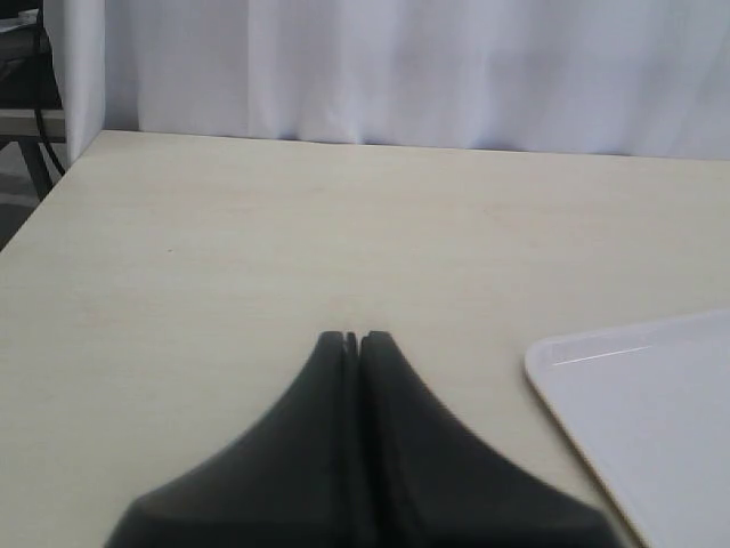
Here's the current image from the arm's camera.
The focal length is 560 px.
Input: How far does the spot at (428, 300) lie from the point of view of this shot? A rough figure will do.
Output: 43 centimetres
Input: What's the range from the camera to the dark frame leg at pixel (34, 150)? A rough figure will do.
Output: 70 centimetres
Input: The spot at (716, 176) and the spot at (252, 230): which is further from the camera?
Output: The spot at (716, 176)
